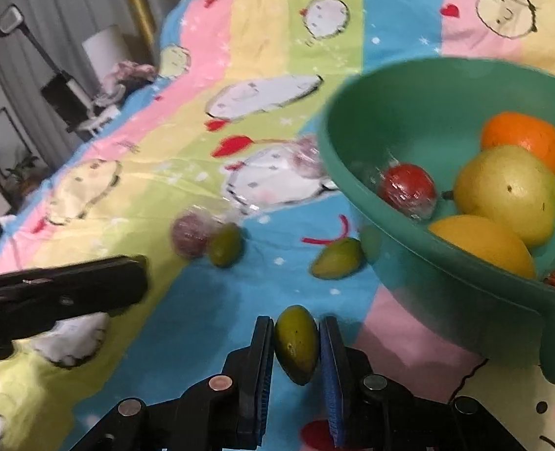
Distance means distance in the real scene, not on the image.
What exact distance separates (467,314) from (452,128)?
0.168 m

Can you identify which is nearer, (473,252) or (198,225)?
(473,252)

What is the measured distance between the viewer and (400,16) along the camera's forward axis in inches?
13.06

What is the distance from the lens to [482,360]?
3.92 inches

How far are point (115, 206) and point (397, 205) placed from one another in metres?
0.265

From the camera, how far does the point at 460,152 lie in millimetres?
190

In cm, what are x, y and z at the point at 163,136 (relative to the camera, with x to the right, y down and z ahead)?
(-15.4, -12.1, 37.6)

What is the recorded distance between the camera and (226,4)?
45.2cm

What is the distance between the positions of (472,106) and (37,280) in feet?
0.893

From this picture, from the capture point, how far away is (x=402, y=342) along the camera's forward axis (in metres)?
0.120

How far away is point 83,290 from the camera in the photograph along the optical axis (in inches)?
3.80

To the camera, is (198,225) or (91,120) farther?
(91,120)

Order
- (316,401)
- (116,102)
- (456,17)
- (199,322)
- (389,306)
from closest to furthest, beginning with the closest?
(316,401) < (389,306) < (199,322) < (456,17) < (116,102)

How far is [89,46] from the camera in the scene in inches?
32.77

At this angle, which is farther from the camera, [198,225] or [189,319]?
[198,225]

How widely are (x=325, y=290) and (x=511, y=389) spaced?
0.105 metres

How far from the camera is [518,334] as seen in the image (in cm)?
6.5

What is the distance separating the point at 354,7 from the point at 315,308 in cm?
43.9

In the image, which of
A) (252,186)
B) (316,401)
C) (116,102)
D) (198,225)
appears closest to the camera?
(316,401)

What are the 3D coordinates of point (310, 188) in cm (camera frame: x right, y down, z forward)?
(2.3, -2.6, 21.5)

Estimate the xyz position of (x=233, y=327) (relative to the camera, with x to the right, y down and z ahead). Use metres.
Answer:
(-0.023, 0.053, 0.150)

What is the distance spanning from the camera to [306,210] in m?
0.197

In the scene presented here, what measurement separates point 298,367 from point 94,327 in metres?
0.156
